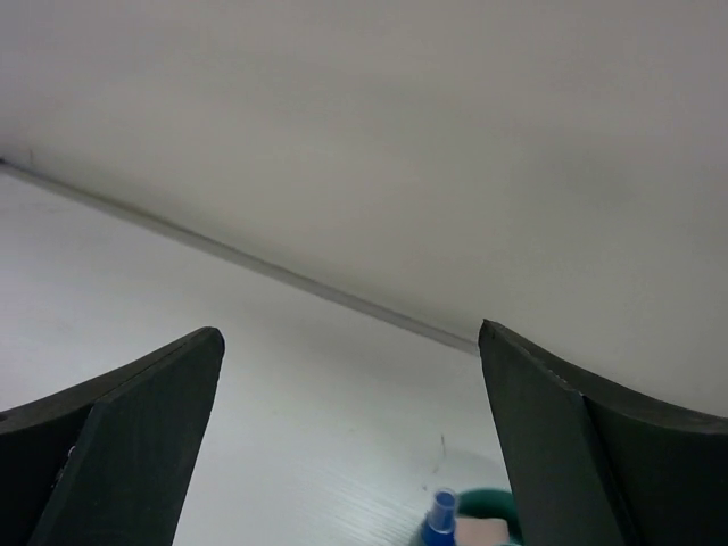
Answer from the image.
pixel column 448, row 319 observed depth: 563 mm
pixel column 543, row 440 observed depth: 97 mm
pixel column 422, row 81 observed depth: 362 mm
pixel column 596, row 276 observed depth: 427 mm
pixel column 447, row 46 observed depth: 335 mm
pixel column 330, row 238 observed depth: 548 mm
